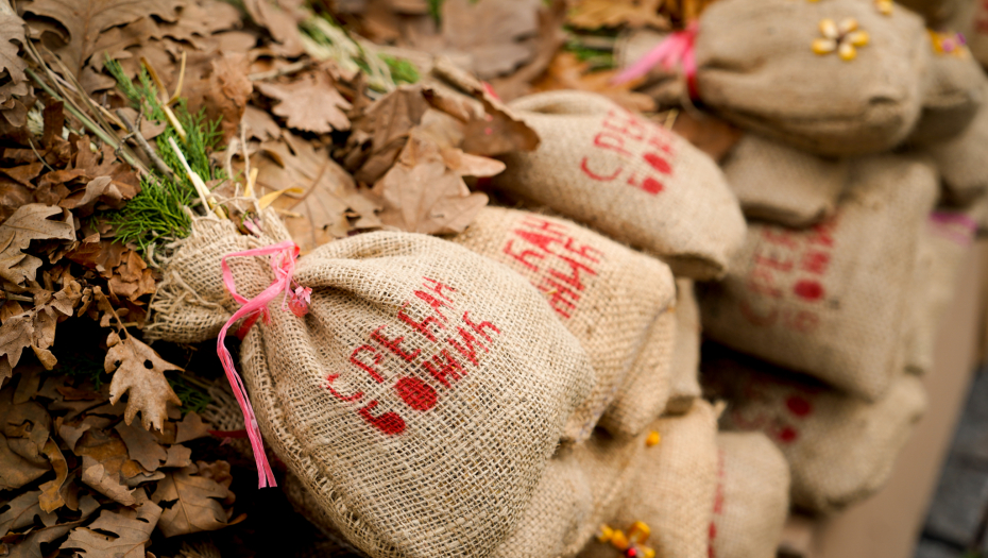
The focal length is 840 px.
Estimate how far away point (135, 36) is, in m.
0.54
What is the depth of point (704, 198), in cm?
60.4
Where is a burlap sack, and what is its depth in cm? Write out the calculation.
Location: (626, 181)
Edges: (511, 106), (738, 242)
Apparent span = sqrt((738 - 511)^2 + (242 - 106)^2) = 265 px
Actual span: about 18.7 cm
Depth = focal length * actual span / apparent span = 840 * 18.7 / 265 = 59.3 cm
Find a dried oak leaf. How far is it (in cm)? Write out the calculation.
Location: (431, 189)
Edges: (375, 193), (503, 169)
Apparent span = sqrt((503 - 375)^2 + (193 - 169)^2) = 130 px
Actual span: about 8.3 cm
Depth = focal length * actual span / apparent span = 840 * 8.3 / 130 = 53.6 cm
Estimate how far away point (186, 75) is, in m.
0.55
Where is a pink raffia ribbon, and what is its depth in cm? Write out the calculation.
Location: (252, 317)
Edges: (258, 487), (271, 244)
Apparent span = sqrt((271 - 258)^2 + (487 - 244)^2) = 243 px
Actual span: about 13.3 cm
Depth = focal length * actual span / apparent span = 840 * 13.3 / 243 = 46.0 cm
